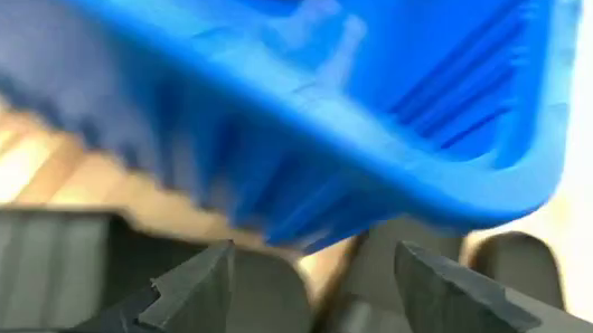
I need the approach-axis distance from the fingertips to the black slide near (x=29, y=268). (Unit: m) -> Something like 0.081 metres.
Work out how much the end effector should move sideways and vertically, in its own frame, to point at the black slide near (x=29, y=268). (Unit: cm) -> You'd move 15.6 centimetres left and 5.6 centimetres down.
